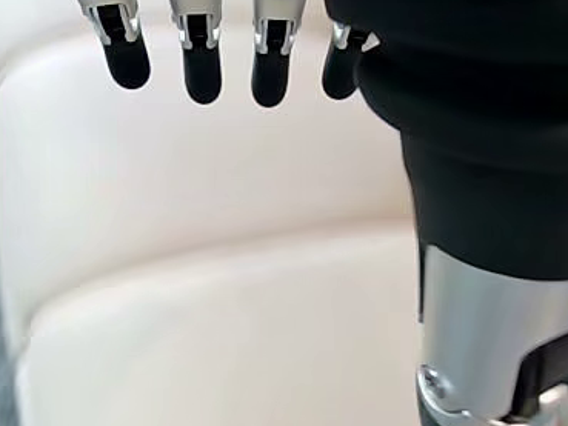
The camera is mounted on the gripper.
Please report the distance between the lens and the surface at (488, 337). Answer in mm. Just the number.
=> 74
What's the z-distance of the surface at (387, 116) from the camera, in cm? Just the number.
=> 7.0
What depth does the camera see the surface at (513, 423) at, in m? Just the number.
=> 0.083
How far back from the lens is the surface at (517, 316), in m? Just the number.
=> 0.070
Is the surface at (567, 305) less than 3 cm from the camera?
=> nope
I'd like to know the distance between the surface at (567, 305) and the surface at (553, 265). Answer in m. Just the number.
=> 0.008
